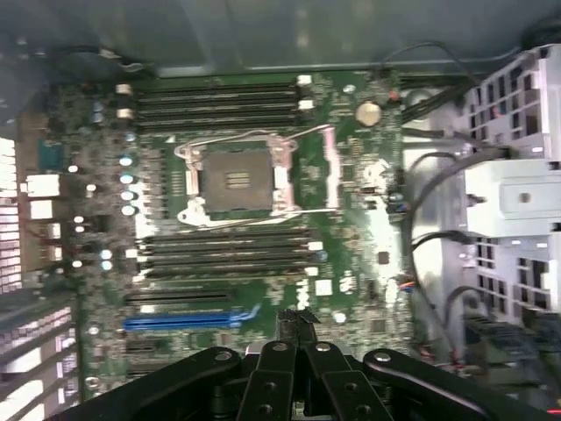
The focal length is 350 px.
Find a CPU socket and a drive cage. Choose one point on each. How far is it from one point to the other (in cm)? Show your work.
CPU socket: at (234, 181), depth ≈ 29.2 cm
Drive cage: at (514, 194), depth ≈ 21.5 cm
Difference across the image ≈ 18.7 cm
Depth difference = 29.2 − 21.5 = 7.7 cm
Straight-line distance = √(difference across the image² + depth difference²) = √(18.7² + 7.7²) = 20.2 cm
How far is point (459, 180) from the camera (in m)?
0.224
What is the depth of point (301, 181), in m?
0.293
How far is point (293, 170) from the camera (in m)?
0.293
